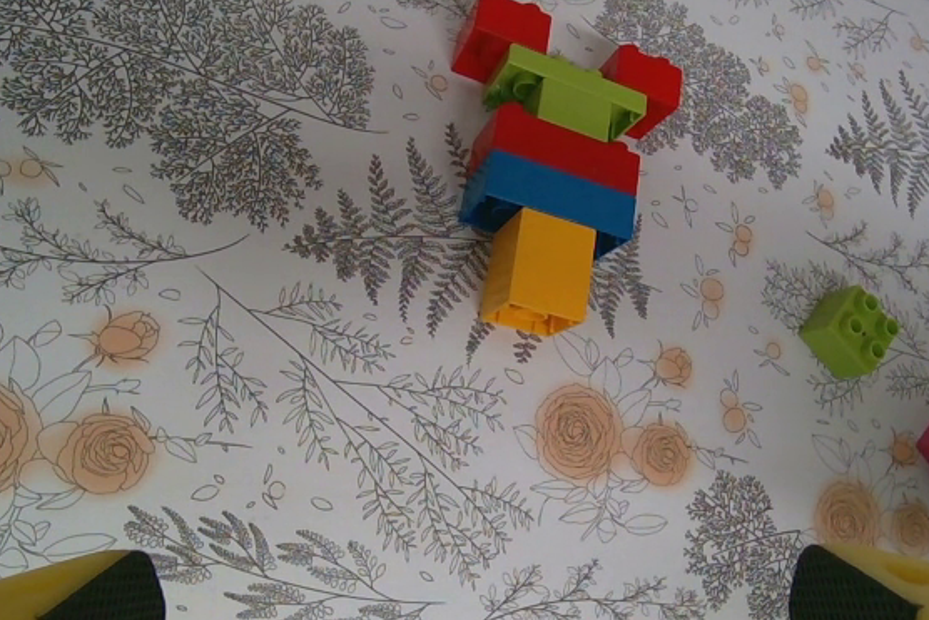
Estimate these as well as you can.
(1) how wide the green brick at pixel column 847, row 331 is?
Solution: 3.9 cm.
